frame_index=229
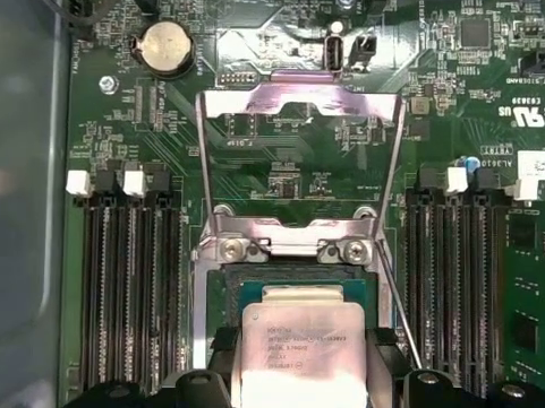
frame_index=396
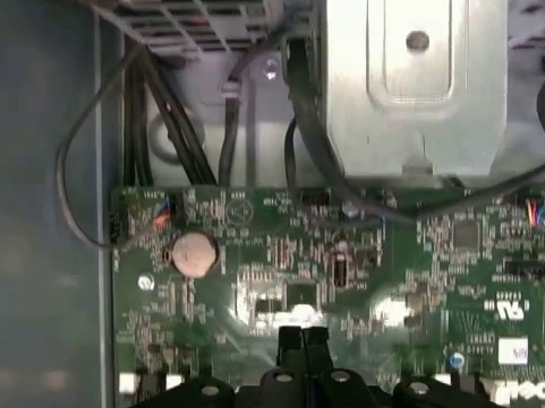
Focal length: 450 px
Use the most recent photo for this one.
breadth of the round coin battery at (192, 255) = 0.020 m.
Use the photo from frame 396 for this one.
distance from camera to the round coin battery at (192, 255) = 0.201 m.
